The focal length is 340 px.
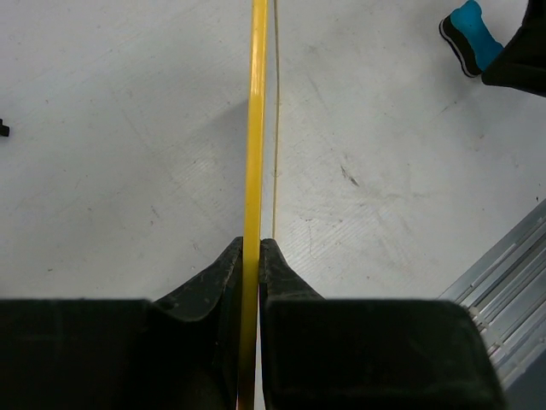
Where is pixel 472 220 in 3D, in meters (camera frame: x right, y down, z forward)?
(0.227, 0.014, 0.366)

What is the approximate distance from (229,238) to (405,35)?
0.929ft

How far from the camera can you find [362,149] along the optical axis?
343 millimetres

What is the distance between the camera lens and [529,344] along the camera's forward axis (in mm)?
380

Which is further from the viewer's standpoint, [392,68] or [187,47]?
[392,68]

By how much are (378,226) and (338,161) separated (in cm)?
7.9

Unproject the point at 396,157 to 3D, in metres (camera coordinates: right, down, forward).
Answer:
(0.136, -0.053, 0.350)

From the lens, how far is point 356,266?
1.118 feet

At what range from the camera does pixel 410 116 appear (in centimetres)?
35.3

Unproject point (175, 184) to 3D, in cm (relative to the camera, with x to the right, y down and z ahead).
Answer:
(-8.4, -2.2, 30.9)

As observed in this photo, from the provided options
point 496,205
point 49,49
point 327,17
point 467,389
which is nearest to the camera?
point 467,389

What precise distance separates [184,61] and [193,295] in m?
0.282

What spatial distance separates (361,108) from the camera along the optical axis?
343 millimetres

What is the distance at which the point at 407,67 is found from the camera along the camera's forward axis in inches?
13.90

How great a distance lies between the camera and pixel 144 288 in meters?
0.303

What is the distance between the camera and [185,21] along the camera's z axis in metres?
0.312

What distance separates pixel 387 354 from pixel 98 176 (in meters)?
0.310

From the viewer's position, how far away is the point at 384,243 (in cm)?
34.7

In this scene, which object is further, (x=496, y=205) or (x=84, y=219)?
(x=496, y=205)

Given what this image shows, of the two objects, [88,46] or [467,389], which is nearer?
[467,389]

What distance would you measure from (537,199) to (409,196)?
0.535ft

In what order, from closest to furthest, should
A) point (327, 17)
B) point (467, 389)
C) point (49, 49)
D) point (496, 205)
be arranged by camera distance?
point (467, 389) < point (49, 49) < point (327, 17) < point (496, 205)

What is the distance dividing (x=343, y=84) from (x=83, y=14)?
25.0 centimetres
